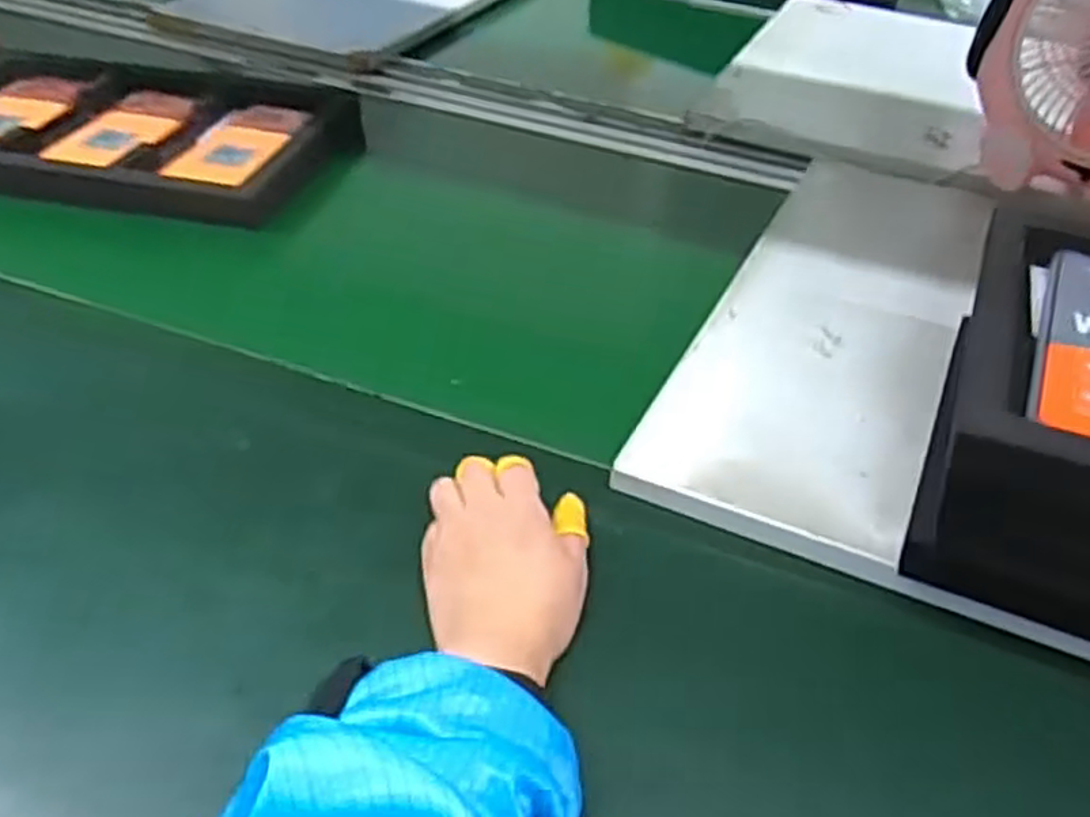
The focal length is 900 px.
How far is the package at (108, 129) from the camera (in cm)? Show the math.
Edges: (52, 161), (189, 97)
Real span ≈ 14.0 cm
Span in the image = sqrt((189 - 52)^2 + (161 - 97)^2) = 151 px
Depth = focal length * real span / span in the image = 900 * 14.0 / 151 = 83.4 cm
